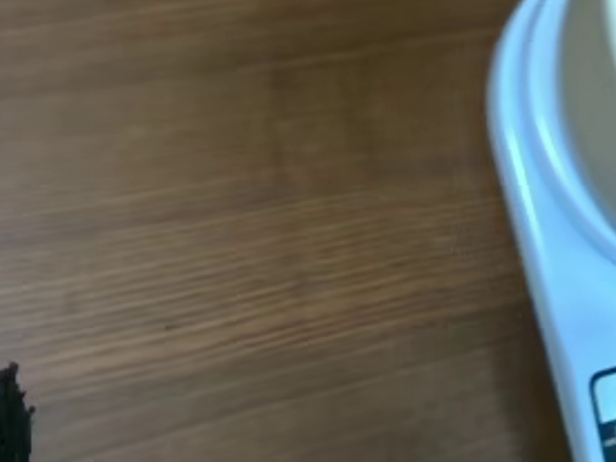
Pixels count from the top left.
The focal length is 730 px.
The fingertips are one hundred fifty-seven millimetres off the table.
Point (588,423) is twenty-one millimetres above the table.
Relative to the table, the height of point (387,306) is zero millimetres.
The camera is two hundred fifty-five millimetres above the table.
